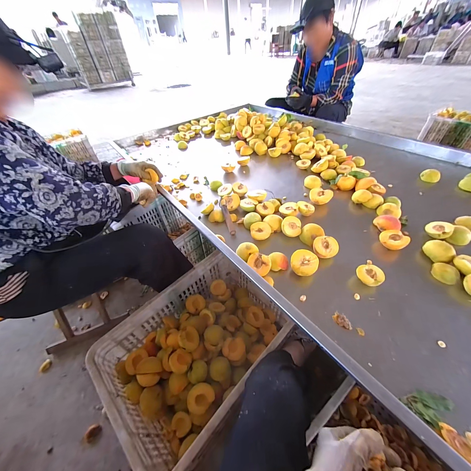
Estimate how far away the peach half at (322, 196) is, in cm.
71.8
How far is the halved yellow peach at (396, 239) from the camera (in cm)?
56.4
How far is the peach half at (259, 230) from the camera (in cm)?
61.2
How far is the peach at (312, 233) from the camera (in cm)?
59.8
